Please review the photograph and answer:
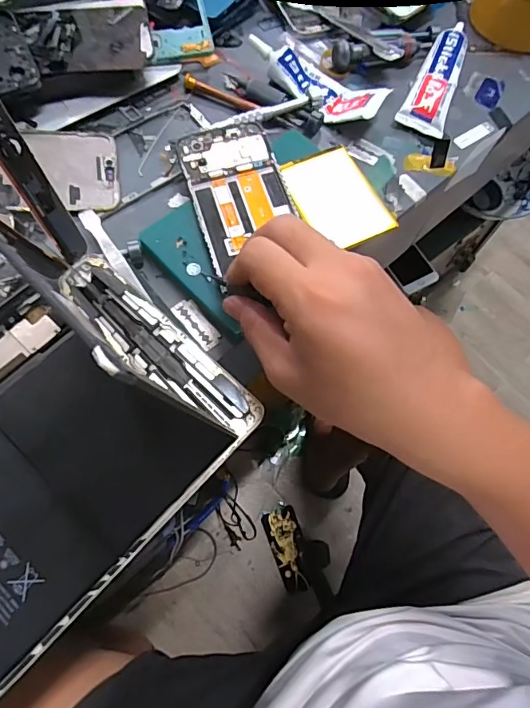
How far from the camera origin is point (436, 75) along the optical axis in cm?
42.5

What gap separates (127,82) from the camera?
0.41m

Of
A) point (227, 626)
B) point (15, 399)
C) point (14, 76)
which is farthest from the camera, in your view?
point (227, 626)

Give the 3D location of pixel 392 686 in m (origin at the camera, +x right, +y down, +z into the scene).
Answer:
(0.088, 0.230, 0.327)

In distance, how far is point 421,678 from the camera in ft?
1.10

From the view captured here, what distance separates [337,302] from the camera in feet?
0.73

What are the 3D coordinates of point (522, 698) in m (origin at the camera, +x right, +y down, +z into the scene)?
(0.140, 0.187, 0.257)

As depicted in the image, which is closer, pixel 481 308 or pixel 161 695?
pixel 161 695

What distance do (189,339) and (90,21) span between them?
29.4 cm

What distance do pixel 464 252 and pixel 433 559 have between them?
2.532ft

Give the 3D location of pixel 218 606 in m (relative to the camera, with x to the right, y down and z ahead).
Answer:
(-0.090, 0.487, 0.912)

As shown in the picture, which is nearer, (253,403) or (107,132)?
(253,403)

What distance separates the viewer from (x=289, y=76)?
1.360 ft

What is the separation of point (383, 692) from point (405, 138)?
0.44 metres

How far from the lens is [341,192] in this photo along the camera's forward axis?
0.37 m

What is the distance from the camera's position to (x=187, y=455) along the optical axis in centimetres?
28.9

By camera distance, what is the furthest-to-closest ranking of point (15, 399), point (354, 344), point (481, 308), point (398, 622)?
1. point (481, 308)
2. point (398, 622)
3. point (15, 399)
4. point (354, 344)

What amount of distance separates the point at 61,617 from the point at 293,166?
0.34 metres

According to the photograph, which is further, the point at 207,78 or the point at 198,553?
the point at 198,553

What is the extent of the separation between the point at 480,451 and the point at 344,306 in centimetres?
10.6

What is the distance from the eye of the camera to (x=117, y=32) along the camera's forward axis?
1.288ft

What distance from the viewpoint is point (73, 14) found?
0.40m

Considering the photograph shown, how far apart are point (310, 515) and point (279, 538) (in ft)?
0.27
